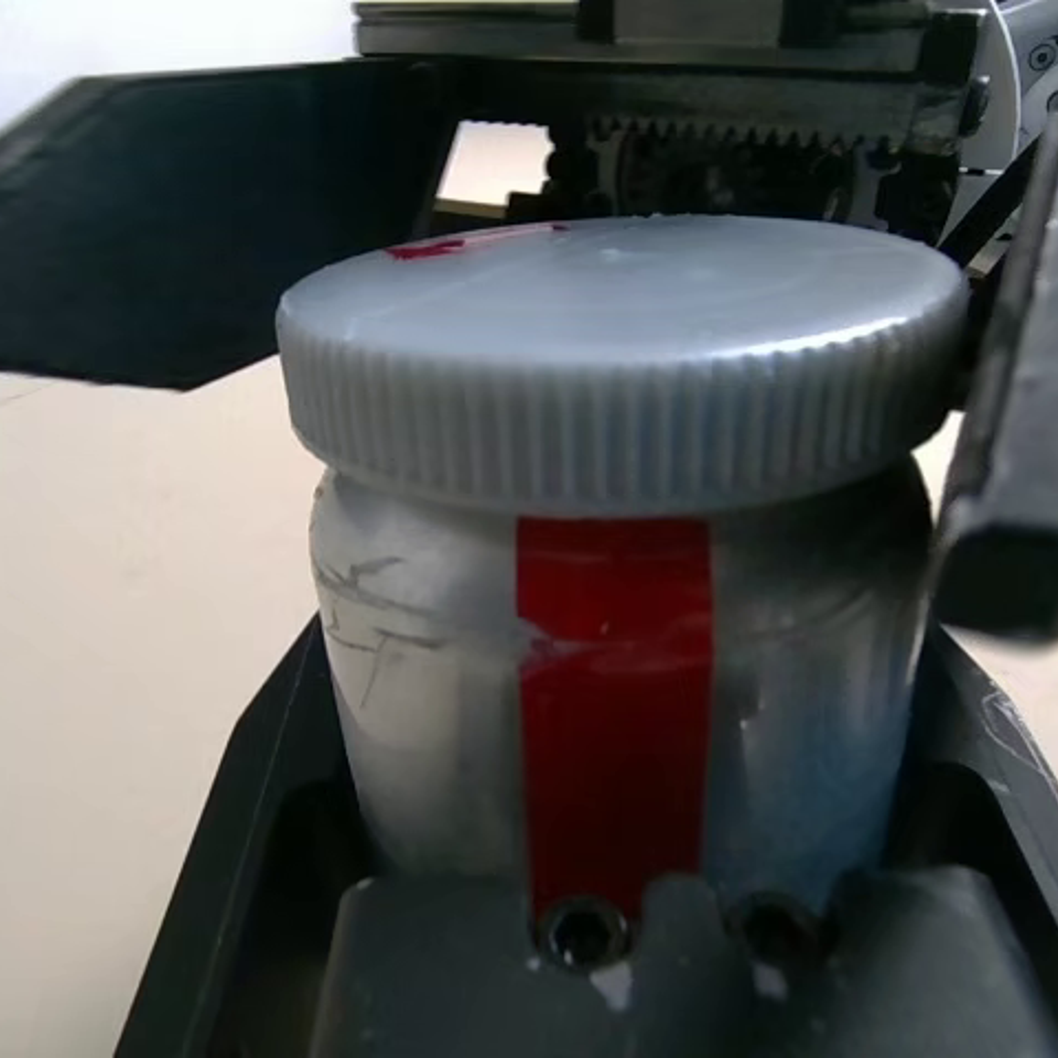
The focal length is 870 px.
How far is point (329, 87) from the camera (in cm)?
11.0
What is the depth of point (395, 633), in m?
0.069
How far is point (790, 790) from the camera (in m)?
0.071
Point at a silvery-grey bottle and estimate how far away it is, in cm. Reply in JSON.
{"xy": [620, 527], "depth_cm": 6.3}
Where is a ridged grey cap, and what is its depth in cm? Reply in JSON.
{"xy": [655, 364], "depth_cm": 5.7}
